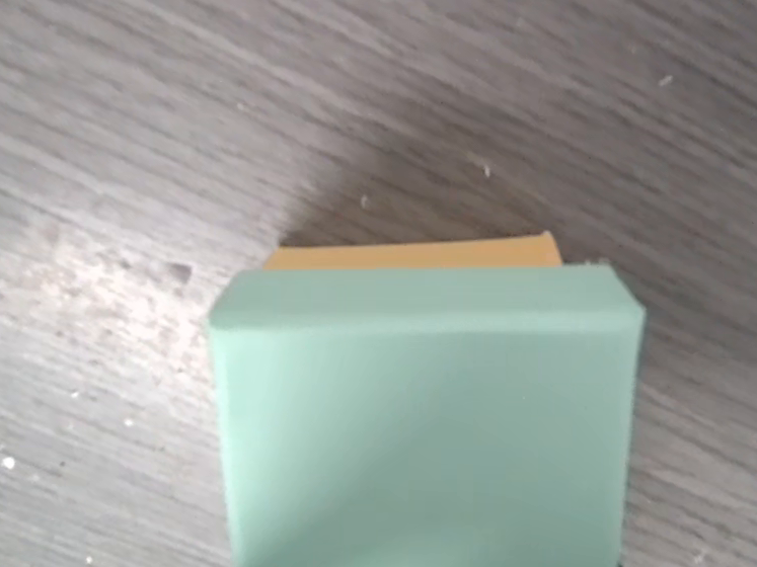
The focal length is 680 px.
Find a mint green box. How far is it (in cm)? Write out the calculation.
Position in the image: (423, 400)
Opposite edges: (231, 542), (619, 542)
Size in the image = 619 - 231 = 388 px
Actual size ~ 4.6 cm
Depth = focal length * actual size / size in the image = 680 * 4.6 / 388 = 8.1 cm
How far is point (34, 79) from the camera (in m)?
0.113
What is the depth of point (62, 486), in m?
0.134
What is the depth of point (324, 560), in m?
0.080
